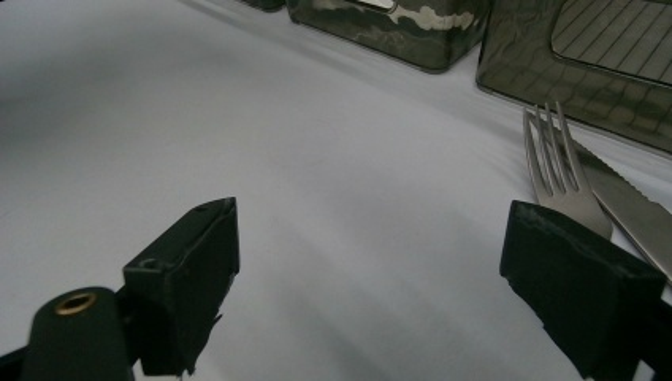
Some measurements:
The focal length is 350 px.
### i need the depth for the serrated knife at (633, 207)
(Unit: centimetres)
Somewhere near 13.9cm.

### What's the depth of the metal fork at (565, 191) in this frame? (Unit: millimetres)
About 149mm from the camera.

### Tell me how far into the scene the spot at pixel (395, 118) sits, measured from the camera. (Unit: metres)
Looks like 0.195m.

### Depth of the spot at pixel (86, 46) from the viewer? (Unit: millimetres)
Around 309mm.

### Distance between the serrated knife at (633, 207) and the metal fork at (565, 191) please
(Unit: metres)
About 0.024m, straight-line.

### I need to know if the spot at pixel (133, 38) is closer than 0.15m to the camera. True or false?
False

